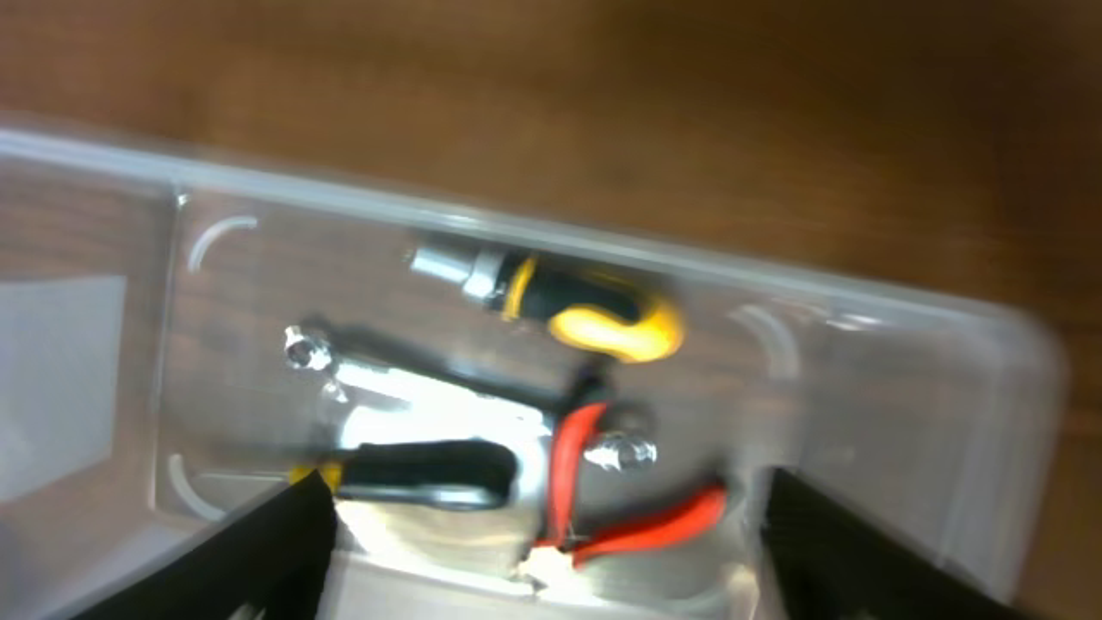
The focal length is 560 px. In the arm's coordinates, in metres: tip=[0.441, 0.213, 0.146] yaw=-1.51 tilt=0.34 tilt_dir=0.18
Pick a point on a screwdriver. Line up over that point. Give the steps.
Screwdriver: pixel (606, 316)
Where the gripper would land: (563, 356)
Offset right in the picture ≈ 0.017 m
Offset up in the picture ≈ 0.021 m
Picture right, in the arm's axes = (cos(yaw), sin(yaw)) = (cos(-1.51), sin(-1.51)) = (0.061, -0.998)
Picture up, in the arm's axes = (-sin(yaw), cos(yaw)) = (0.998, 0.061)
Move = offset right × picture right + offset up × picture up = 0.017 × (0.061, -0.998) + 0.021 × (0.998, 0.061) = (0.022, -0.016) m
Target = tip + move = (0.441, 0.213) + (0.022, -0.016) = (0.463, 0.197) m
Distance to move = √(0.022² + (-0.016)²) = 0.027 m
Lined up already (within 0.02 m)? 0.027 ≥ 0.02, so no
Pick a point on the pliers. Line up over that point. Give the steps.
Pliers: pixel (667, 527)
Where the gripper would land: (563, 356)
Offset right in the picture ≈ 0.047 m
Offset up in the picture ≈ -0.079 m
Picture right, in the arm's axes = (cos(yaw), sin(yaw)) = (cos(-1.51), sin(-1.51)) = (0.061, -0.998)
Picture up, in the arm's axes = (-sin(yaw), cos(yaw)) = (0.998, 0.061)
Move = offset right × picture right + offset up × picture up = 0.047 × (0.061, -0.998) + (-0.079) × (0.998, 0.061) = (-0.076, -0.052) m
Target = tip + move = (0.441, 0.213) + (-0.076, -0.052) = (0.365, 0.161) m
Distance to move = √((-0.076)² + (-0.052)²) = 0.092 m
Lined up already (within 0.02 m)? 0.092 ≥ 0.02, so no
